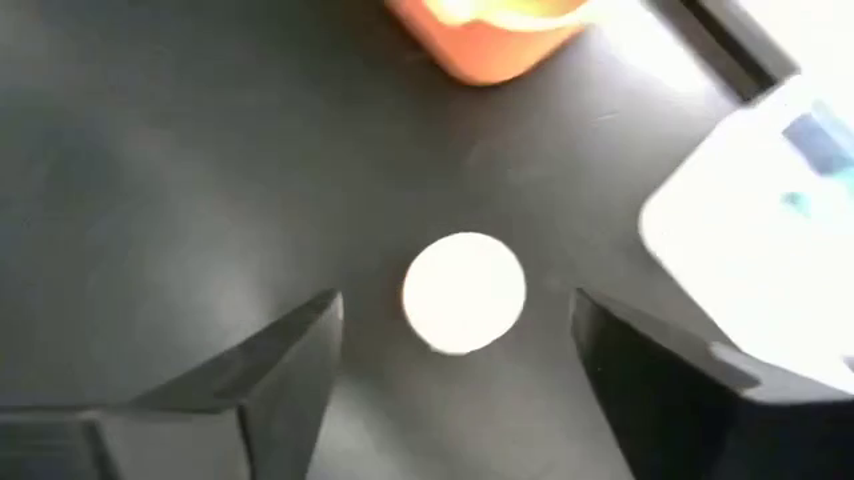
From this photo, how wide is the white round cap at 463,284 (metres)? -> 0.049
